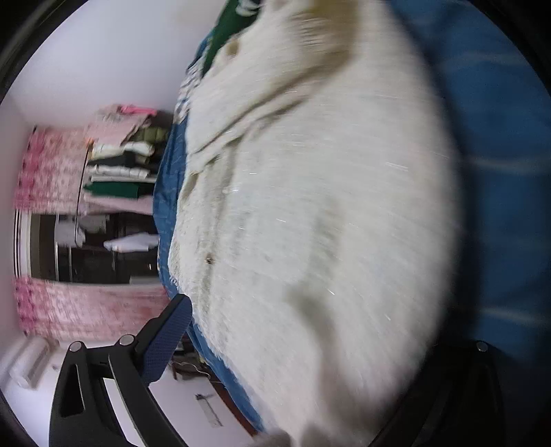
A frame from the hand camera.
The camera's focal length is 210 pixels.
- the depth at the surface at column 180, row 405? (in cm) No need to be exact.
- Roughly 132 cm
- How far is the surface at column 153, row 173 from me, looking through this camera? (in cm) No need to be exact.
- Roughly 161 cm
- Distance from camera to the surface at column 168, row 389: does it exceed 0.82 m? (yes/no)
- Yes
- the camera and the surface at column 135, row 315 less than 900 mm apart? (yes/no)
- No
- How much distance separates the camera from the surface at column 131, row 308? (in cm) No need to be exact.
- Roughly 188 cm
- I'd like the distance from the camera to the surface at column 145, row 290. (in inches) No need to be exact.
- Roughly 79 in
